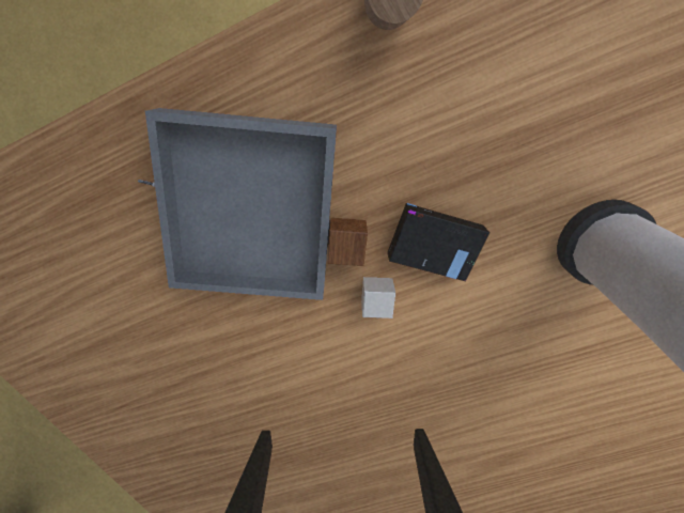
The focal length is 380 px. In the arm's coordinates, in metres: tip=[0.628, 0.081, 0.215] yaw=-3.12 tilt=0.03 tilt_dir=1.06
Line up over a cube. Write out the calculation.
Cube: at (347, 242)
Going straight down, the gripper lands at: (345, 188)
Gap right in the image: about 0.003 m
Gap up in the image: about -0.042 m
Image right, in the arm's axes = (cos(yaw), sin(yaw)) = (cos(-3.12), sin(-3.12)) = (-1.000, -0.022)
Image up, in the arm's axes = (-sin(yaw), cos(yaw)) = (0.022, -1.000)
Move = gap right * image right + gap up * image up = 0.003 * (-1.000, -0.022) + (-0.042) * (0.022, -1.000) = (-0.004, 0.042) m
Target = tip + move = (0.628, 0.081) + (-0.004, 0.042) = (0.624, 0.123) m
Length of the move = sqrt((-0.004)^2 + 0.042^2) = 0.042 m
Lined up to begin with (within 0.02 m)? 0.042 >= 0.02, so no
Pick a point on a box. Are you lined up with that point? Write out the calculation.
Box: at (436, 243)
Going straight down, the gripper lands at: (345, 188)
Gap right in the image: about 0.091 m
Gap up in the image: about -0.050 m
Image right, in the arm's axes = (cos(yaw), sin(yaw)) = (cos(-3.12), sin(-3.12)) = (-1.000, -0.022)
Image up, in the arm's axes = (-sin(yaw), cos(yaw)) = (0.022, -1.000)
Move = gap right * image right + gap up * image up = 0.091 * (-1.000, -0.022) + (-0.050) * (0.022, -1.000) = (-0.092, 0.048) m
Target = tip + move = (0.628, 0.081) + (-0.092, 0.048) = (0.536, 0.129) m
Length of the move = sqrt((-0.092)^2 + 0.048^2) = 0.104 m
Lined up (within 0.02 m)? 0.104 >= 0.02, so no
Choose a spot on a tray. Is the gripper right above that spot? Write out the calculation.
Tray: at (243, 201)
Going straight down, the gripper lands at: (345, 188)
Gap right in the image: about -0.102 m
Gap up in the image: about -0.012 m
Image right, in the arm's axes = (cos(yaw), sin(yaw)) = (cos(-3.12), sin(-3.12)) = (-1.000, -0.022)
Image up, in the arm's axes = (-sin(yaw), cos(yaw)) = (0.022, -1.000)
Move = gap right * image right + gap up * image up = -0.102 * (-1.000, -0.022) + (-0.012) * (0.022, -1.000) = (0.102, 0.014) m
Target = tip + move = (0.628, 0.081) + (0.102, 0.014) = (0.730, 0.095) m
Length of the move = sqrt(0.102^2 + 0.014^2) = 0.103 m
Lined up (within 0.02 m)? 0.103 >= 0.02, so no
